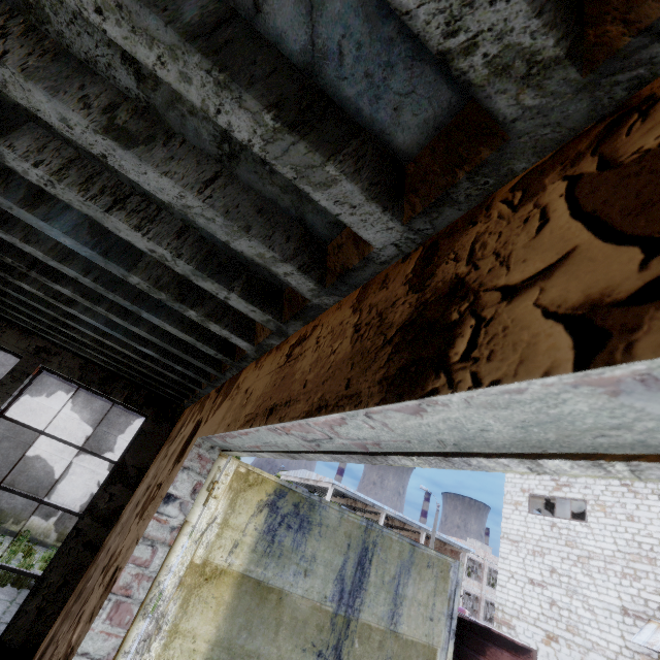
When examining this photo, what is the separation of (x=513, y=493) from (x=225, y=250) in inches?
908

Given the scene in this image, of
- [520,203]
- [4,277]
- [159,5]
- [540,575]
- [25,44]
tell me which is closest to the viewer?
[520,203]

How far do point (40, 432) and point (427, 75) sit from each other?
21.0ft

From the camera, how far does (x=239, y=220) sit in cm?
138

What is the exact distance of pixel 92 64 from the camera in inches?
46.8

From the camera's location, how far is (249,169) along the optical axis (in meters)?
1.32

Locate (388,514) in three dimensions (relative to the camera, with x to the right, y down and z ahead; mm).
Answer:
(6411, 20256, 36312)

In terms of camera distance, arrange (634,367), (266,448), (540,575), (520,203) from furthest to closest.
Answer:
(540,575) > (266,448) > (520,203) > (634,367)

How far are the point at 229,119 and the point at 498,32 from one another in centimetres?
72

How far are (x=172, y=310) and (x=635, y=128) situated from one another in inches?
107

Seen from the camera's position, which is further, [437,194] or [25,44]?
[25,44]

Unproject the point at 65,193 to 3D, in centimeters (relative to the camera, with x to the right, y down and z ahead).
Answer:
(-130, -67, 162)

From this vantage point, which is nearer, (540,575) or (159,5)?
(159,5)

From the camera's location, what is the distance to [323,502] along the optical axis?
3094 mm

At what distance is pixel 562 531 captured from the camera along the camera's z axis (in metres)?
16.3

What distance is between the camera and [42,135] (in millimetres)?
1546

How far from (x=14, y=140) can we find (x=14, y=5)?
1.95ft

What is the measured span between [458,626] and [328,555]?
493 inches

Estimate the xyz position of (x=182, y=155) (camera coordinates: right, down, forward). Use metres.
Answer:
(-0.58, -0.69, 1.30)

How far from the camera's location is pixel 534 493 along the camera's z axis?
18.3m

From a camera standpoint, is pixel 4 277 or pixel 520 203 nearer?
pixel 520 203

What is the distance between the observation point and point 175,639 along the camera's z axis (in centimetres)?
234

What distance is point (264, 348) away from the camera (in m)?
2.31
